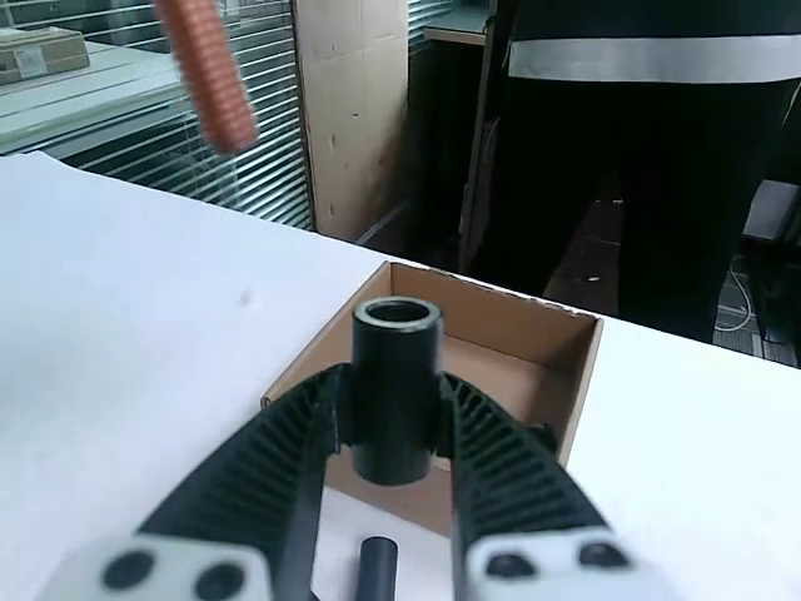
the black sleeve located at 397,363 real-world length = 5 centimetres
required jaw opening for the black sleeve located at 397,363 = 2 centimetres
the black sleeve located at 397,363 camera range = 13 centimetres
